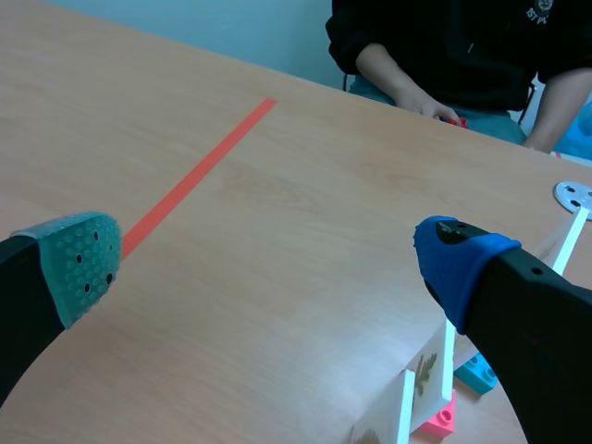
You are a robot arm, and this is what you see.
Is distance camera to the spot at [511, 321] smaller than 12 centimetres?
yes

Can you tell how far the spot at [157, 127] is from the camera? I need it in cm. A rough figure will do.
50 centimetres

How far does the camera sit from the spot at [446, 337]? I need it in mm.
235 millimetres

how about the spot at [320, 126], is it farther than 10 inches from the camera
yes

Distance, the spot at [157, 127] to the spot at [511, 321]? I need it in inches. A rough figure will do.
20 inches

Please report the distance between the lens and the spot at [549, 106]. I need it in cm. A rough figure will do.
76 centimetres

